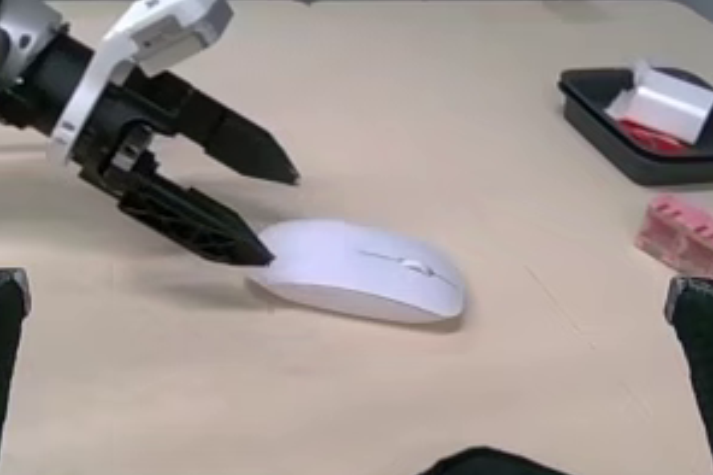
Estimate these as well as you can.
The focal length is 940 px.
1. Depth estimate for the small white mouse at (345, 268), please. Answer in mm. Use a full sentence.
Seen from the camera, the small white mouse at (345, 268) lies at a depth of 469 millimetres.
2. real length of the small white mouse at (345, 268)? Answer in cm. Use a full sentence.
Measured along its longest side, the small white mouse at (345, 268) is about 9.8 centimetres.
